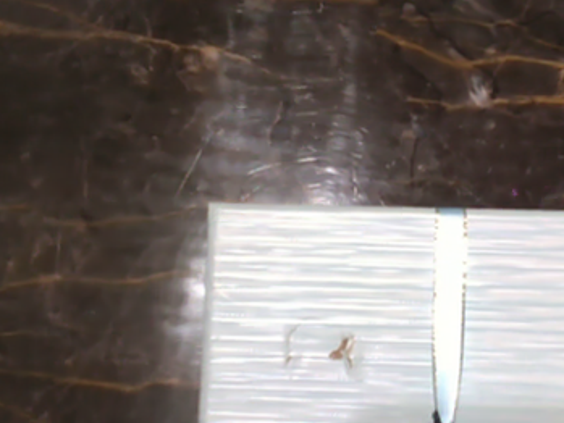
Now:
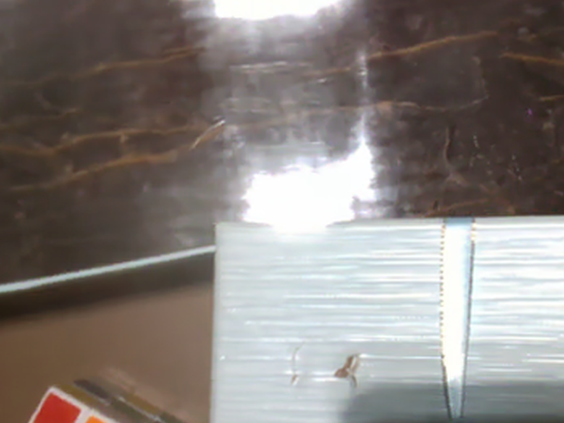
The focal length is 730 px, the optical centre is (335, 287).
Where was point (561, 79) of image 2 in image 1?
[440, 81]
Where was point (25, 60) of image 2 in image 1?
out of view
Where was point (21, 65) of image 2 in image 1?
out of view
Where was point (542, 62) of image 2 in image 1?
[422, 53]
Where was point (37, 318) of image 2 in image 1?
out of view
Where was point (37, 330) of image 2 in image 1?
out of view
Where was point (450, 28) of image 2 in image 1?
out of view
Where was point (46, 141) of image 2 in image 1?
out of view
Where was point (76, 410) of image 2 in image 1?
out of view
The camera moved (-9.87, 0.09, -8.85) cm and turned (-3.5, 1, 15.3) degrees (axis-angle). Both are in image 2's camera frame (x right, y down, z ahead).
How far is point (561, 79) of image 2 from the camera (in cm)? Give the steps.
In image 1: (440, 81)
Lens distortion: small
Without the rotation = (440, 81) rotated by (3.5, -1, -15.3) degrees = (364, 14)
Disparity in x = 364 - 561 = -197 px
Pixels from centre = 364 - 335 = 29 px
Depth = (focal length * move right - pixels from centre * move ahead) / disparity = (730 * (-9.87) - 29 * (-8.85)) / (-197) = (-7205.1 - (-256.65)) / (-197) = -6948.45 / (-197) = 35.3 cm
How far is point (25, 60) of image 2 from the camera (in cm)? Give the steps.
In image 1: out of view, so can't triangulate
Depth by eye ~ 35.5 cm
